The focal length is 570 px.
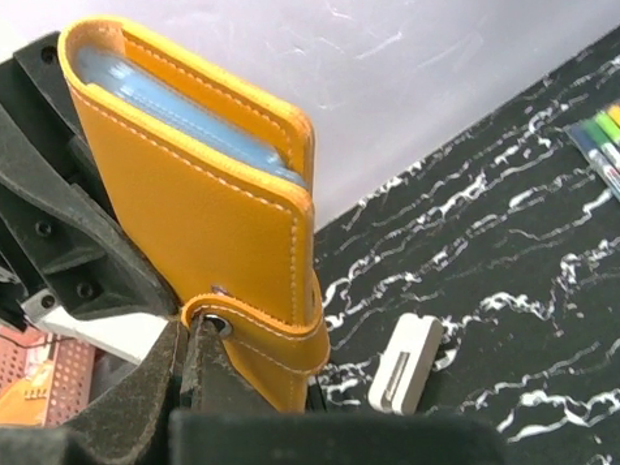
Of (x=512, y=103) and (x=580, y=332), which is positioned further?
(x=512, y=103)

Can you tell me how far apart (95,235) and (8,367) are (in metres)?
0.926

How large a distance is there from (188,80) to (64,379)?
2.709ft

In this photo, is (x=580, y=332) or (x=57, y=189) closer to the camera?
(x=57, y=189)

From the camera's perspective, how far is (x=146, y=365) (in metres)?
0.102

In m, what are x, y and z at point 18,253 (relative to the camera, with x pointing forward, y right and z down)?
(0.216, -0.119, 0.008)

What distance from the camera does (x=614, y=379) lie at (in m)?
0.483

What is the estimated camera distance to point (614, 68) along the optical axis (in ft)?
2.243

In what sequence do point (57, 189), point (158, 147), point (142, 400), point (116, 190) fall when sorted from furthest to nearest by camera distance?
point (57, 189)
point (116, 190)
point (158, 147)
point (142, 400)

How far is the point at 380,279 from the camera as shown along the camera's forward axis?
26.84 inches

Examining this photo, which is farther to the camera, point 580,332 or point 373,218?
point 373,218

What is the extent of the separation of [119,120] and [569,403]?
18.66 inches

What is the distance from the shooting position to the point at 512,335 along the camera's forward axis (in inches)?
21.74

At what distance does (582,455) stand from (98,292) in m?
0.411

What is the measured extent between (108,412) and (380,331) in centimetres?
57.3

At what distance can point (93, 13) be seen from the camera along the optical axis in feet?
1.986

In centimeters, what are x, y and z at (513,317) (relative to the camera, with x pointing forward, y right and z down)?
(56.3, 18.8, 8.1)

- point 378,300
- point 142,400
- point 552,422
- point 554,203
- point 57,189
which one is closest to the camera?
point 142,400

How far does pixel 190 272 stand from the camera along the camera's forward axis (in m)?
0.156

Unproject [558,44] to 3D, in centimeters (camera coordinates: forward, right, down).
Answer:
(74.9, 29.4, -22.5)

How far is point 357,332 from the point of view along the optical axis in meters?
0.654

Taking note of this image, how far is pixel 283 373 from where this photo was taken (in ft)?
0.517

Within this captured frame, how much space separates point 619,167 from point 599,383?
0.216 m
